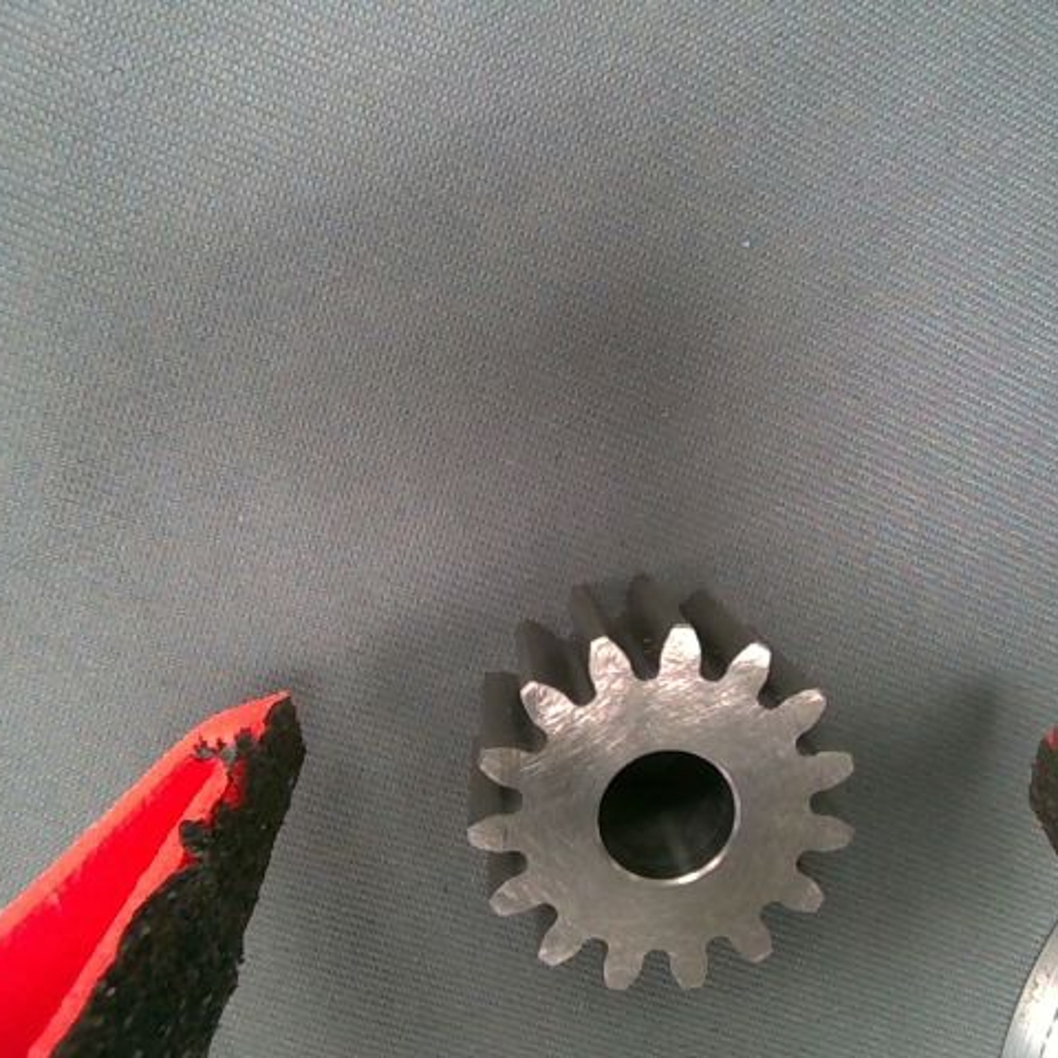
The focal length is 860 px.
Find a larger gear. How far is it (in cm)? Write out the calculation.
Location: (633, 854)
Edges: (644, 958), (688, 599)
Span in pixels = sqrt((688 - 644)^2 + (958 - 599)^2) = 362 px
Physical span: about 4.3 cm
Depth = focal length * physical span / span in pixels = 860 * 4.3 / 362 = 10.2 cm
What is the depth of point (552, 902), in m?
0.094
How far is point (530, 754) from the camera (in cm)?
9.1
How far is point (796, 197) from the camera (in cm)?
10.6
